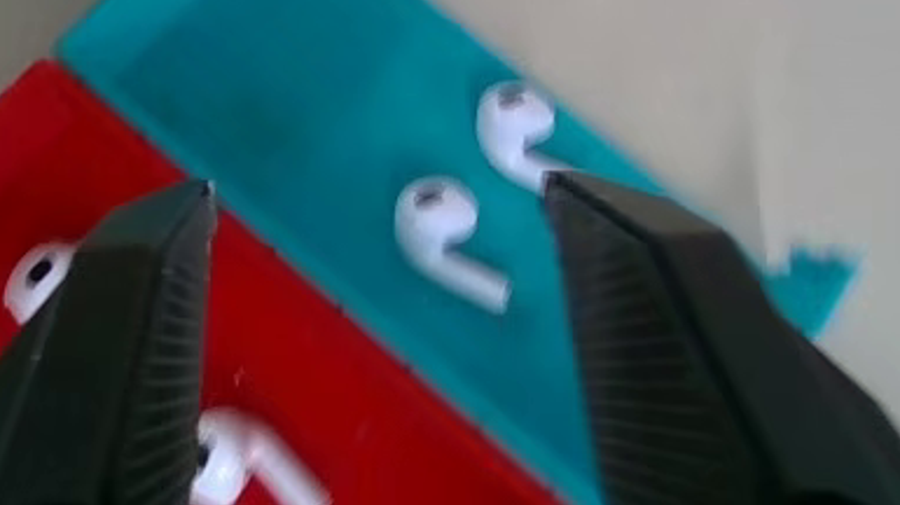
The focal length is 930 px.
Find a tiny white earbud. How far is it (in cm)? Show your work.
Position in the image: (433, 206)
Edges: (420, 182), (469, 300)
Span in pixels = sqrt((469 - 420)**2 + (300 - 182)**2) = 128 px
Physical span ~ 2.8 cm
Depth = focal length * physical span / span in pixels = 930 * 2.8 / 128 = 20.3 cm
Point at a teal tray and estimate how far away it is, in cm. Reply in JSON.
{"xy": [262, 50], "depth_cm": 21.3}
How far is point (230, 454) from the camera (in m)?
0.176
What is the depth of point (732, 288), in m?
0.071
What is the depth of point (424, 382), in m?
0.165
